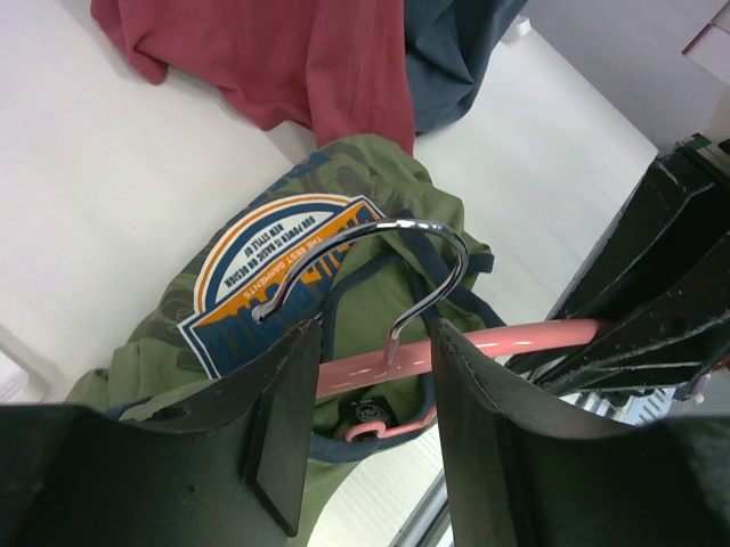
From the tips of the fingers, how far is it to the navy garment at x=452, y=34? 37.4 cm
